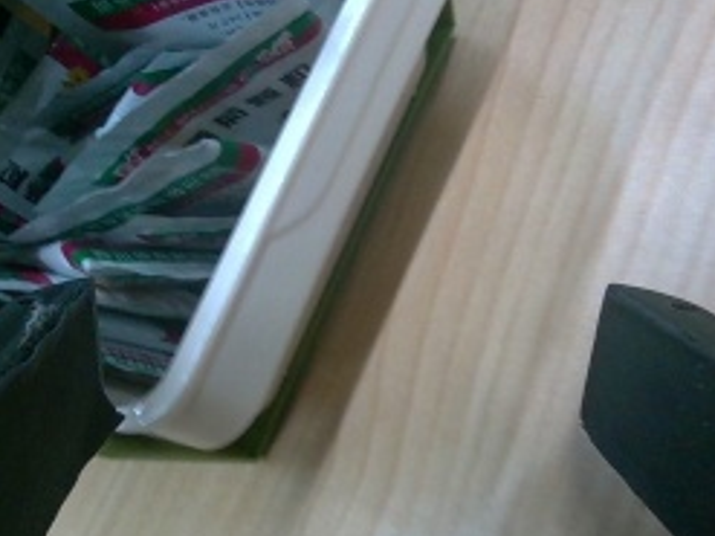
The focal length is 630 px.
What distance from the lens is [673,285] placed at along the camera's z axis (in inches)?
5.00

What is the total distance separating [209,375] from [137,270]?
1.71 inches

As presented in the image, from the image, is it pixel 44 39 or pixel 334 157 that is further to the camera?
pixel 44 39

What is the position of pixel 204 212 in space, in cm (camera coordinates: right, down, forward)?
(-3.5, -1.3, 14.1)

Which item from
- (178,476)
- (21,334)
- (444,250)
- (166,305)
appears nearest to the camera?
(21,334)

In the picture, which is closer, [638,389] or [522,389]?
[638,389]

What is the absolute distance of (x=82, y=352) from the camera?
0.085 meters

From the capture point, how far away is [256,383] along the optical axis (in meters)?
0.114

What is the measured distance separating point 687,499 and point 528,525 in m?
0.048

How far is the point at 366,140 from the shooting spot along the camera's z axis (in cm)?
12.4

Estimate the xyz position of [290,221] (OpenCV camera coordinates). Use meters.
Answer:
(-0.012, -0.008, 0.112)

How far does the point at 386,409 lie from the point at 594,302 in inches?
2.07

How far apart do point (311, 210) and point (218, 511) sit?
10.1 centimetres

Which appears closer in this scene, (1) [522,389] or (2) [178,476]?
(1) [522,389]

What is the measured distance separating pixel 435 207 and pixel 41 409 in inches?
4.69

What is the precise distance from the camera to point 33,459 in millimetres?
70

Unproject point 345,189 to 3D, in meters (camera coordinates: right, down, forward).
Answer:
(-0.003, -0.015, 0.122)

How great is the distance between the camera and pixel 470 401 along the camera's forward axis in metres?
0.141

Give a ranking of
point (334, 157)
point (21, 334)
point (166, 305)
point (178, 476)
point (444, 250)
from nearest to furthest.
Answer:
point (21, 334) < point (334, 157) < point (166, 305) < point (444, 250) < point (178, 476)

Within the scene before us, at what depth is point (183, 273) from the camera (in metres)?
0.137

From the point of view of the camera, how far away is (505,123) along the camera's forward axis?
0.553 feet

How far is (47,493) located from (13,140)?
0.423 feet

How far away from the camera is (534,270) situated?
0.145 meters
